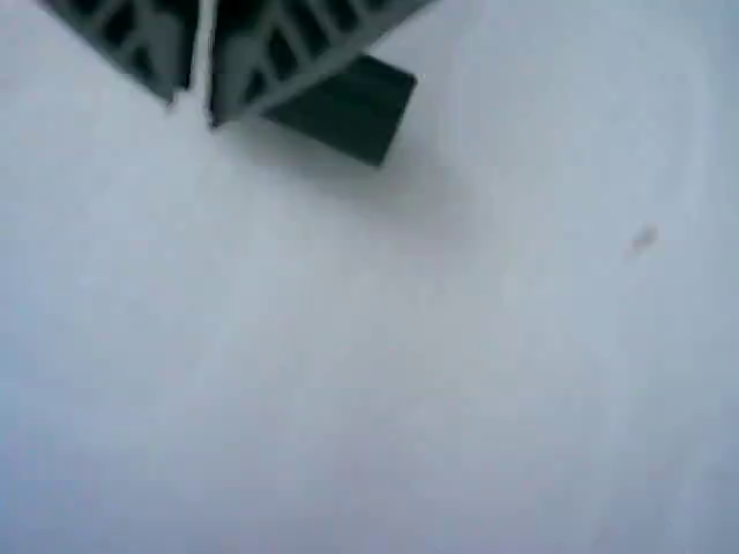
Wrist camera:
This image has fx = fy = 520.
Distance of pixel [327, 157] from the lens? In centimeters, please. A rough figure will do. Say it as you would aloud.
Twenty centimetres.
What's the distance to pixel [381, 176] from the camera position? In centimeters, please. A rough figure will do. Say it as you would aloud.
Twenty centimetres.
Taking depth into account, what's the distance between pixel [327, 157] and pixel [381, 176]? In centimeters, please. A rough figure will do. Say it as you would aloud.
Two centimetres.
